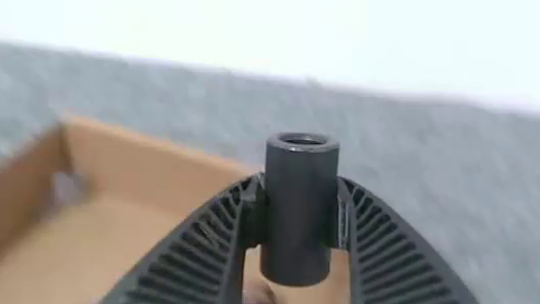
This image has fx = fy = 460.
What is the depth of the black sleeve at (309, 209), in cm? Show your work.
True size ≈ 1.8 cm
Edge pixels: (266, 208), (337, 210)
Apparent size = √((337 − 266)² + (210 − 208)²) = 71 px
Depth = focal length × true size ÷ apparent size = 460 × 1.8 ÷ 71 = 11.7 cm
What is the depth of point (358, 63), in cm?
39.5
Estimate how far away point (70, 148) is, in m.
0.259
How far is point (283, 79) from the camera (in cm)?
41.1
